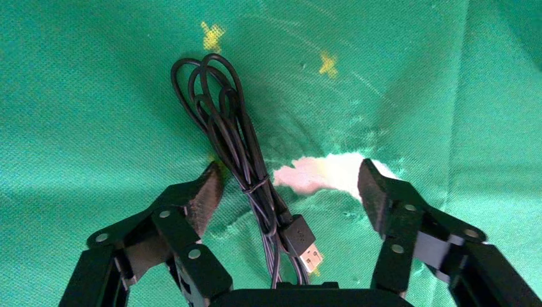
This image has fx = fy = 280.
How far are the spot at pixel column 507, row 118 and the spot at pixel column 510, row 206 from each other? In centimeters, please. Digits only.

6.9

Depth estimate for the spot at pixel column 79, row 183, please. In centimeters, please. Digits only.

14.6

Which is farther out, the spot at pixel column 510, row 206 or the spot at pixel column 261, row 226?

spot at pixel column 510, row 206

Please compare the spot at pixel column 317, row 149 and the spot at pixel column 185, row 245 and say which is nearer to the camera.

spot at pixel column 185, row 245

